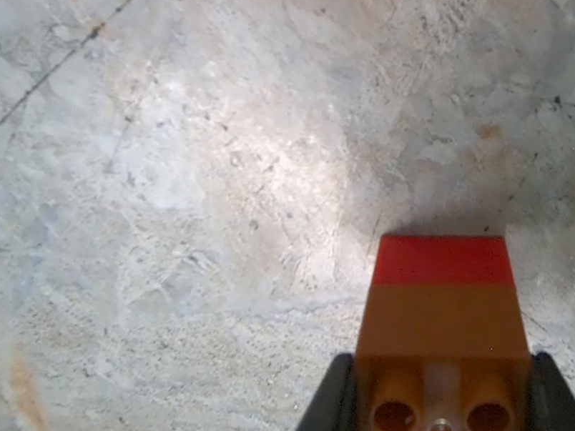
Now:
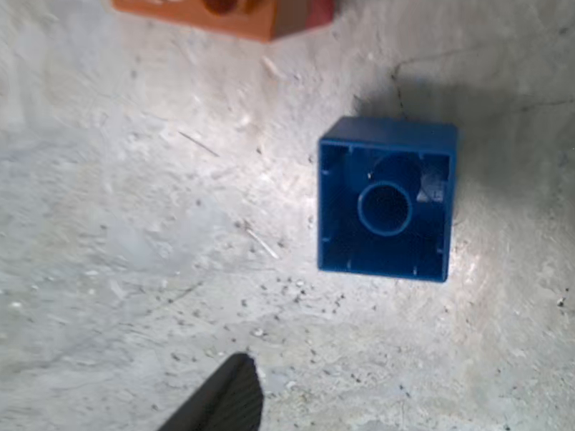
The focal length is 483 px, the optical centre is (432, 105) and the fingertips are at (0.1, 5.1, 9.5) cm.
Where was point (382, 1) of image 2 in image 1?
out of view
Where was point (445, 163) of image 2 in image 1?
out of view
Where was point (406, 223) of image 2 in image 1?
out of view
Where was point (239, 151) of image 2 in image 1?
[572, 328]
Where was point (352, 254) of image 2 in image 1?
out of view
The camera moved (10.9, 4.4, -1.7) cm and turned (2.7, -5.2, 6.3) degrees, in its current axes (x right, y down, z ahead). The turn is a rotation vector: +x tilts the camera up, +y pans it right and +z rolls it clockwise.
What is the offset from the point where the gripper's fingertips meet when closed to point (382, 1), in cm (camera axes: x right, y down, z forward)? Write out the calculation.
In image 1: out of view, so can't triangulate
Depth by eye ≈ 12.7 cm
Right of the camera = (x − centre x) × depth / focal length = (382 − 432) × 12.7 / 483 = -1.3 cm
Down from the camera = (y − centre y) × depth / focal length = (1 − 105) × 12.7 / 483 = -2.7 cm
From the fingertips = (right, down, depth) − fingertips = (-1.3, -2.7, 12.7) − (0.1, 5.1, 9.5) = (-1.4, -7.8, 3.2) cm
Between the fingers? no
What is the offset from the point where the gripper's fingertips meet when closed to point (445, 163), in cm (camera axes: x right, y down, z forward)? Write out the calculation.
In image 1: out of view, so can't triangulate
Depth by eye ≈ 11.4 cm
Right of the camera = (x − centre x) × depth / focal length = (445 − 432) × 11.4 / 483 = 0.3 cm
Down from the camera = (y − centre y) × depth / focal length = (163 − 105) × 11.4 / 483 = 1.4 cm
From the fingertips = (right, down, depth) − fingertips = (0.3, 1.4, 11.4) − (0.1, 5.1, 9.5) = (0.2, -3.7, 1.9) cm
Between the fingers? no
